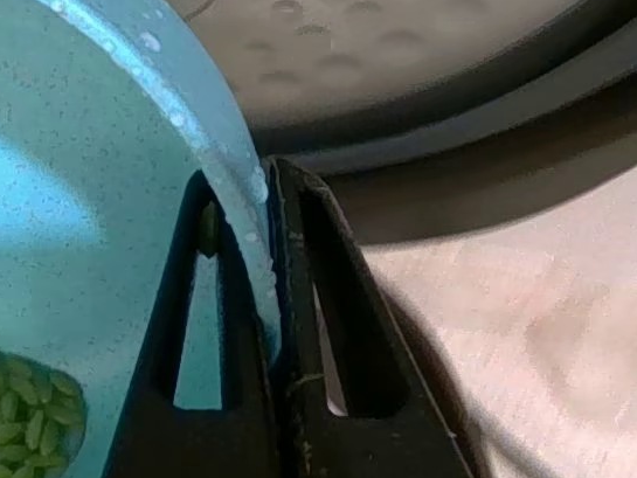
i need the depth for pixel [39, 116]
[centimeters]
About 15.9 centimeters.

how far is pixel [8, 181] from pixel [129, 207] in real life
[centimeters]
About 3.1 centimeters.

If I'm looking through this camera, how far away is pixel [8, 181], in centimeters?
That's 17.2 centimeters.

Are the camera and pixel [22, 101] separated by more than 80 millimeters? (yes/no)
yes

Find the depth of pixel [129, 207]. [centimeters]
It's roughly 17.0 centimeters from the lens.

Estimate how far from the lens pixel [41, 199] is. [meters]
Looks like 0.174 meters.

